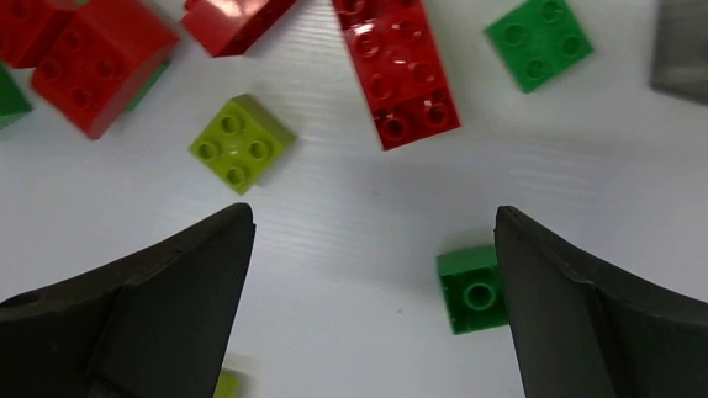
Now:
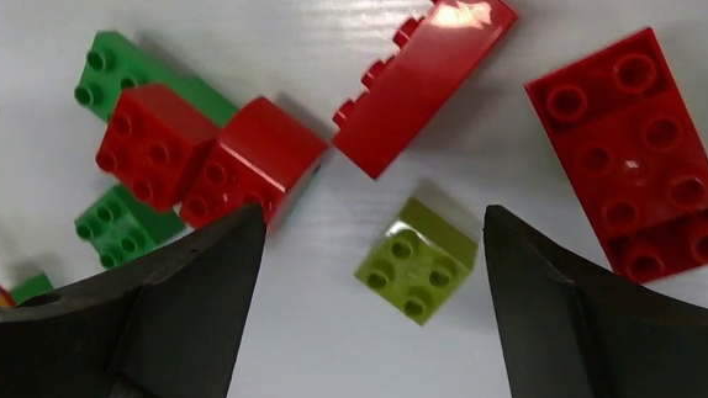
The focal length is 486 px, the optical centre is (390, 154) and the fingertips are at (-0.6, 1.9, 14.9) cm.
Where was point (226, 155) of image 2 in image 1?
[84, 26]
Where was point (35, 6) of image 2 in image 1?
out of view
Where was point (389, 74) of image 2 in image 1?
out of view
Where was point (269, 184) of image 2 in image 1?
[121, 55]
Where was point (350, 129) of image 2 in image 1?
[197, 15]
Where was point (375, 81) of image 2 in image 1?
out of view
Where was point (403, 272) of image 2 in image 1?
[229, 145]
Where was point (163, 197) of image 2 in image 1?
[18, 52]
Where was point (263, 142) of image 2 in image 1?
[119, 21]
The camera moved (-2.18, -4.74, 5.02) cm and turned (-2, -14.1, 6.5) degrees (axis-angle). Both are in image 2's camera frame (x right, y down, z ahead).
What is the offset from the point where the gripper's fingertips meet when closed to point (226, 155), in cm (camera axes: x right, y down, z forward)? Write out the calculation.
Match in image 1: (84, 26)
Lens distortion: small
With the camera's turn undone = (84, 26) rotated by (2, 14.1, -6.5) degrees = (218, 49)
Shift in y = 49 − 155 = -106 px
Pixels from centre = 49 − 154 = -105 px
Depth = (focal length × move down − pixels from centre × move ahead) ÷ shift = (486 × (-4.74) − (-105) × 5.02) ÷ (-106) = (-2303.64 − (-527.1)) ÷ (-106) = -1776.54 ÷ (-106) = 16.8 cm
Right of the camera = (x − centre x) × depth ÷ focal length = (226 − 390) × 16.8 ÷ 486 = -5.7 cm
Down from the camera = (y − centre y) × depth ÷ focal length = (155 − 154) × 16.8 ÷ 486 = 0.0 cm
From the fingertips = (right, down, depth) − fingertips = (-5.7, 0.0, 16.8) − (-0.6, 1.9, 14.9) = (-5.1, -1.9, 1.9) cm
Would closing now pinch that exact spot? no
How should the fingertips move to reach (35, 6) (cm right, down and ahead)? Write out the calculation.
Match in image 1: out of view, so can't triangulate
Depth ≈ 20.4 cm
Right of the camera ≈ -15.2 cm
Down from the camera ≈ -6.3 cm
From the fingertips = (right, down, depth) − fingertips = (-15.2, -6.3, 20.4) − (-0.6, 1.9, 14.9) = (-14.6, -8.2, 5.5) cm
Would closing now pinch that exact spot? no
